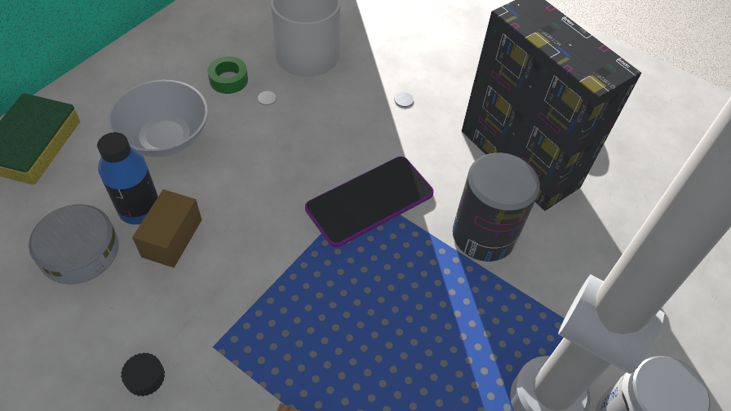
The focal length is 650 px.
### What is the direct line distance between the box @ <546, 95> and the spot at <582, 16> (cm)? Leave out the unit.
173.0

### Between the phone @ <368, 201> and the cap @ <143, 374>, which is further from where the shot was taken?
phone

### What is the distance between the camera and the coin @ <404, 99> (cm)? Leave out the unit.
87.0

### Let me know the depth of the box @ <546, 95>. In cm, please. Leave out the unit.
67.9

